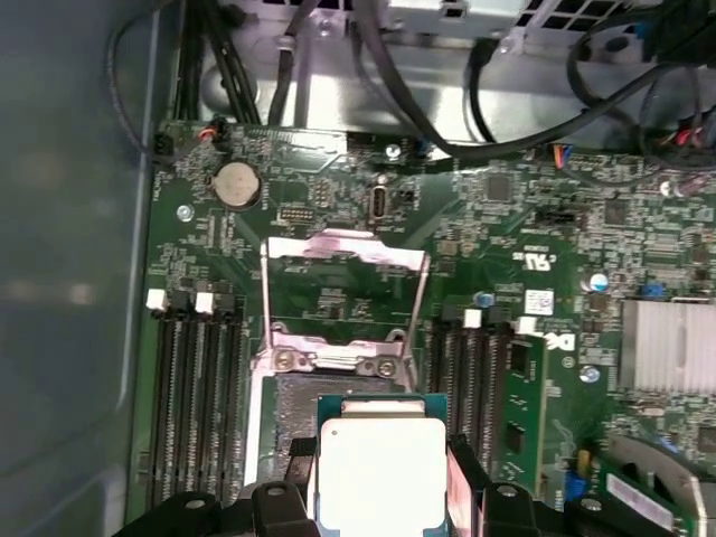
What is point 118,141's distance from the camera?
0.176 metres

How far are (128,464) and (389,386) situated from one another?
0.408ft

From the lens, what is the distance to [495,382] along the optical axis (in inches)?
7.95

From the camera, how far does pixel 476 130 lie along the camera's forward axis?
225mm

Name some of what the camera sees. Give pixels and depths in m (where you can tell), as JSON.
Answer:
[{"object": "cpu cover", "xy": [348, 250]}, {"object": "coin battery", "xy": [236, 185], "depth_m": 0.201}]

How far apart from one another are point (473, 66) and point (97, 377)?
22.4 cm

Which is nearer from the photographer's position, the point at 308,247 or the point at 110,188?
the point at 110,188

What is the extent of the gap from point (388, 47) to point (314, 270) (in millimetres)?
122

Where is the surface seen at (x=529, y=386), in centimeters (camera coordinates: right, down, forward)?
(7.2, 4.7, 18.3)

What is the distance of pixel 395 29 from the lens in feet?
0.458

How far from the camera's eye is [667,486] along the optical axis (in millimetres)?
153

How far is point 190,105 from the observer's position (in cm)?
22.1

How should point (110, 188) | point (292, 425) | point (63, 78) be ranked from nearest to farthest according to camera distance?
1. point (63, 78)
2. point (110, 188)
3. point (292, 425)

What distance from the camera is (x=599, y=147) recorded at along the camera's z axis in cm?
22.5

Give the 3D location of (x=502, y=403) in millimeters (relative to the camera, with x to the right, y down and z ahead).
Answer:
(66, 59, 200)

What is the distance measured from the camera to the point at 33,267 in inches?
5.19

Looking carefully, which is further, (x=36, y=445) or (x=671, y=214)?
(x=671, y=214)

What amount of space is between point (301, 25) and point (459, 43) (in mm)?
81
